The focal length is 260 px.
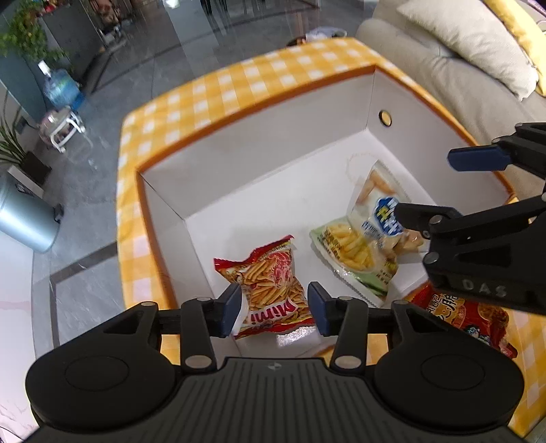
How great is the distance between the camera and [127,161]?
391 mm

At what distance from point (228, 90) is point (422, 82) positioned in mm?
485

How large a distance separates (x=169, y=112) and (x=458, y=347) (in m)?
0.524

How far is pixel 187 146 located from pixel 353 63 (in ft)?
1.308

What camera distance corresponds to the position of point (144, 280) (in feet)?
0.950

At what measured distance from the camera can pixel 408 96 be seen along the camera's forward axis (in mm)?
226

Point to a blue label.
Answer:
(379,208)

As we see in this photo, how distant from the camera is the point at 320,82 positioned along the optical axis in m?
0.234

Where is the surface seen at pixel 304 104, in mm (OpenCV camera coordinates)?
(32, -133, 251)

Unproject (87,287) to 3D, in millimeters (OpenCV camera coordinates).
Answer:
(-708, 223, 757)

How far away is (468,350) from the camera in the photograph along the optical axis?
0.053 metres

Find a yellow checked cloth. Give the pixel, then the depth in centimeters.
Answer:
(211, 98), 42.3 centimeters

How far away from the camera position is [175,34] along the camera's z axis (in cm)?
171.9

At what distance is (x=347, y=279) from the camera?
0.803 ft

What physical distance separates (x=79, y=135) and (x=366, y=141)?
1.748 m

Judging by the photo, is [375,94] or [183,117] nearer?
[375,94]

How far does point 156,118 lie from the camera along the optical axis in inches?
16.84

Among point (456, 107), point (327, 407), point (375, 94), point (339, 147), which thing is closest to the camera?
point (327, 407)

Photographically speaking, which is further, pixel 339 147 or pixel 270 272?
pixel 339 147
